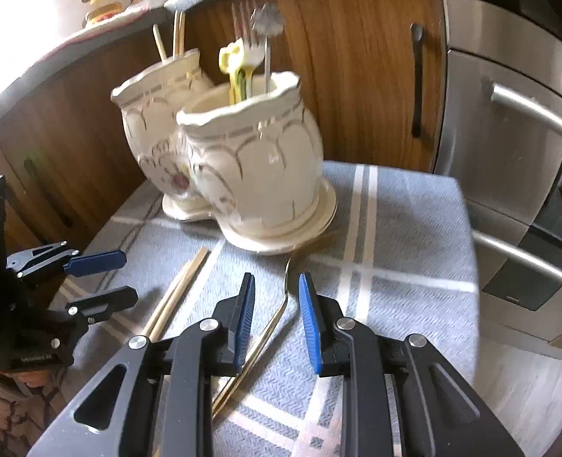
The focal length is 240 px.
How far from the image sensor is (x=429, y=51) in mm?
173

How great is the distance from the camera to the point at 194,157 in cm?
13.0

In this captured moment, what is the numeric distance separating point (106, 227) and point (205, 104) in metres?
0.251

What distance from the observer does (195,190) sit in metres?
0.179

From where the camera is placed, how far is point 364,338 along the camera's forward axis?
7.1cm

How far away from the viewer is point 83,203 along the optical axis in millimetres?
318

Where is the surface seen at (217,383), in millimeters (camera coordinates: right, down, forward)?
(-41, 102, 126)

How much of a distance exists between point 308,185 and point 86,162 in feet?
1.332

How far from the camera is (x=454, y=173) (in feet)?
0.877

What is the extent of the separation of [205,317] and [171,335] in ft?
0.109

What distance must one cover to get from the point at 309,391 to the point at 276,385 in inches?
0.84

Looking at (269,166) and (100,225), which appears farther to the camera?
(100,225)

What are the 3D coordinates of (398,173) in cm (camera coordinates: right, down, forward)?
(12.6, -5.8, 22.5)

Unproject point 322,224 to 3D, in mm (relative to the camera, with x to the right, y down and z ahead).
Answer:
(30, -3, 171)

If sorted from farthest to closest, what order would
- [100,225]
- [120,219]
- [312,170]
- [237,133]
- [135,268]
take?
[100,225]
[120,219]
[135,268]
[312,170]
[237,133]

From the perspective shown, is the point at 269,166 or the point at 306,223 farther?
the point at 306,223

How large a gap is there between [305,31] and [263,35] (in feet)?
0.560

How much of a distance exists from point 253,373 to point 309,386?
0.037m

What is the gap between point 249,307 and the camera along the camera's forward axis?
100 mm

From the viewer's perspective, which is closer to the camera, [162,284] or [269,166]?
[269,166]

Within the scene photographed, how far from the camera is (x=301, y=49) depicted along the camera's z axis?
26.7 cm

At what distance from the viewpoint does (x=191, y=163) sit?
137mm

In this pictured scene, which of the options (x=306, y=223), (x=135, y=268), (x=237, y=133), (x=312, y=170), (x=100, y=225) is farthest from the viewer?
(x=100, y=225)
